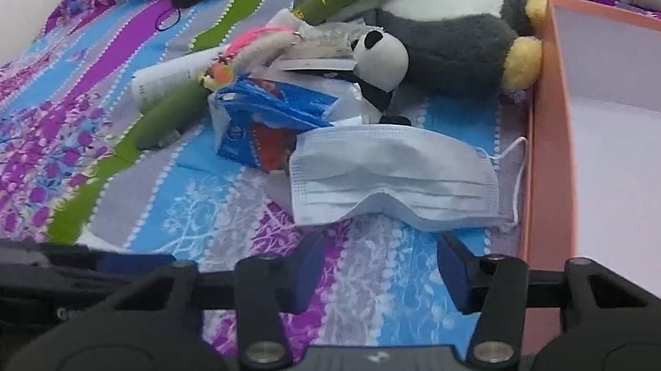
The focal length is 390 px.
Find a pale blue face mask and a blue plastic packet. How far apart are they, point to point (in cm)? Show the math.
Pale blue face mask: at (430, 181), depth ≈ 28.9 cm
Blue plastic packet: at (258, 117), depth ≈ 32.7 cm
Offset in the image plane ≈ 15.2 cm
Depth offset = 32.7 − 28.9 = 3.8 cm
Distance = √(offset in the image plane² + depth offset²) = √(15.2² + 3.8²) = 15.7 cm
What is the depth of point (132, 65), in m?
0.470
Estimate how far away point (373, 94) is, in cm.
34.8
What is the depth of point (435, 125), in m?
0.385
